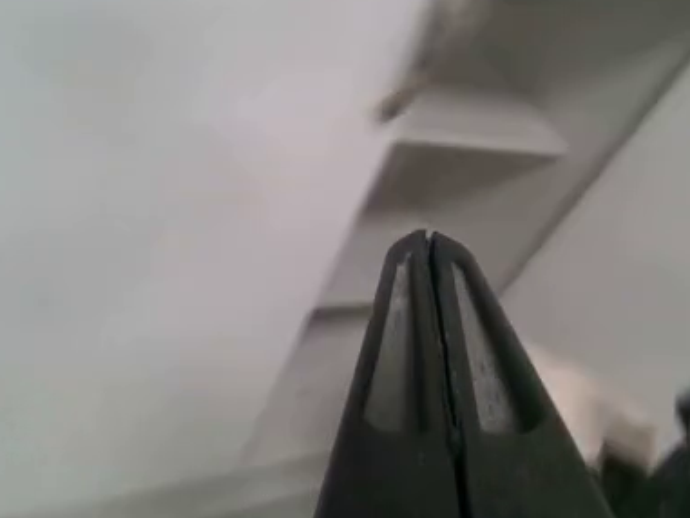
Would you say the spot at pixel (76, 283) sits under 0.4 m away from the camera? yes
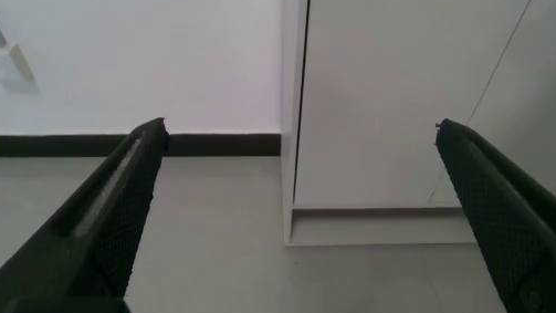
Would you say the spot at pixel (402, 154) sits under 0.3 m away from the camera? no
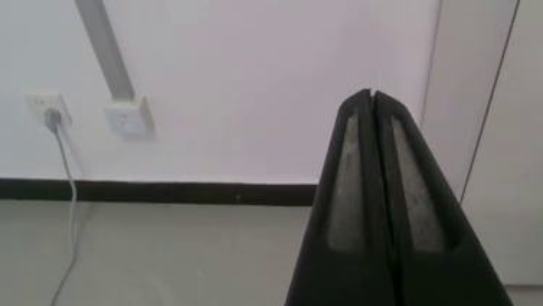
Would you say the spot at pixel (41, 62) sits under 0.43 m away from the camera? no
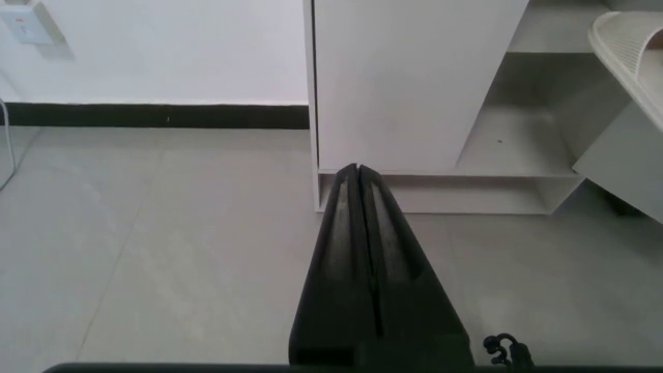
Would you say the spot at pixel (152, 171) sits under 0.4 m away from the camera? no
